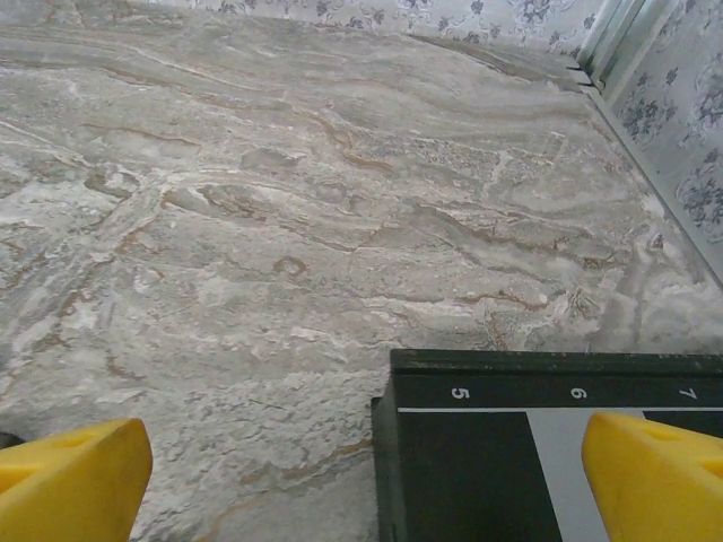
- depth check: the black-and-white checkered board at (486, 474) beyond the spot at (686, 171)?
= no
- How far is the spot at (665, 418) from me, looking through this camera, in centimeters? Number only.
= 14.0
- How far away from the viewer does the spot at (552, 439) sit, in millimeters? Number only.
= 131
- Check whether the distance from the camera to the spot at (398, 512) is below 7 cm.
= no
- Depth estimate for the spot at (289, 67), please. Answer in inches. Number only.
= 12.6
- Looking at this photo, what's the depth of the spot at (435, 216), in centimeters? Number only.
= 24.4
